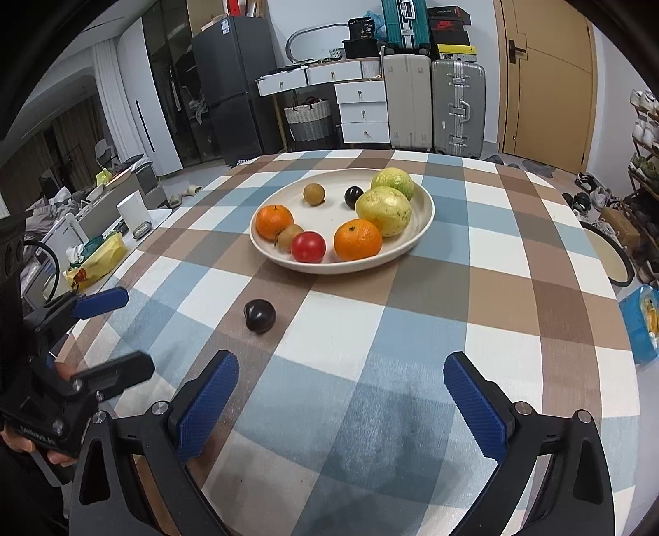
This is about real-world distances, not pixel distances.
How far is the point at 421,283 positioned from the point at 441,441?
0.121 m

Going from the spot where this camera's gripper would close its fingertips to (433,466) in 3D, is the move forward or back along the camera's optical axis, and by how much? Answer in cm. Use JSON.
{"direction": "back", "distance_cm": 2.4}

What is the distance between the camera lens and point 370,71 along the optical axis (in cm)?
128.0

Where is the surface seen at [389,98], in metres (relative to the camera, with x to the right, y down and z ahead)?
(0.339, -1.307, 1.393)

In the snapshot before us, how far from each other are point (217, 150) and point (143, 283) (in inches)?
100.65

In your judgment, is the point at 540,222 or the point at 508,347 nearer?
the point at 508,347

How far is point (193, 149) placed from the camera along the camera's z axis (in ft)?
7.203

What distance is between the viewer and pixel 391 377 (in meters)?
0.147

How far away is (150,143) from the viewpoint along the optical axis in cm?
212.3

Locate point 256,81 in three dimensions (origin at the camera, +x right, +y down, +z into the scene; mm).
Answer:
(-685, -1651, 1462)

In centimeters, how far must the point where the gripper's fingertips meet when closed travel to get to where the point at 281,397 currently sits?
5.5

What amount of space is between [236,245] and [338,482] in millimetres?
253

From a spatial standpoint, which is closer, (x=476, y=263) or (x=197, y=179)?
(x=476, y=263)

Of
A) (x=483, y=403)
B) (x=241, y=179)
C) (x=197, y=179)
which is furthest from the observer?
(x=197, y=179)

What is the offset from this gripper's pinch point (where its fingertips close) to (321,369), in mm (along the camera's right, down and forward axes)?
(-14, 18, 28)

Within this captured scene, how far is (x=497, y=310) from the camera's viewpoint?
0.166m

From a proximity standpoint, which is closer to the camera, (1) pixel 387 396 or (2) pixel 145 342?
(1) pixel 387 396

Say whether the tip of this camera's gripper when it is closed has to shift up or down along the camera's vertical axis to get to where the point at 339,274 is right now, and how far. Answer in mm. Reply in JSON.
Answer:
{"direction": "up", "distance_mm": 45}

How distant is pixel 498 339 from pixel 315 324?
13.4cm

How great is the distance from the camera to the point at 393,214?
0.204m

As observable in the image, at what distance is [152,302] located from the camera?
0.226 m

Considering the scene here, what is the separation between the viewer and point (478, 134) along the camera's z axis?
1347mm

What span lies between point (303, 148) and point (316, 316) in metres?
2.053

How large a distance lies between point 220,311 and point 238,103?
2215 millimetres

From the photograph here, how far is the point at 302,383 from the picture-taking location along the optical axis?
152mm

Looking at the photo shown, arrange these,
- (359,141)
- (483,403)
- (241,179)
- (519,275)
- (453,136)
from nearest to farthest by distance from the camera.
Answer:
(483,403) < (519,275) < (241,179) < (453,136) < (359,141)

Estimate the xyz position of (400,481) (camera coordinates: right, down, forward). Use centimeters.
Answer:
(3.2, 10.5, 10.2)
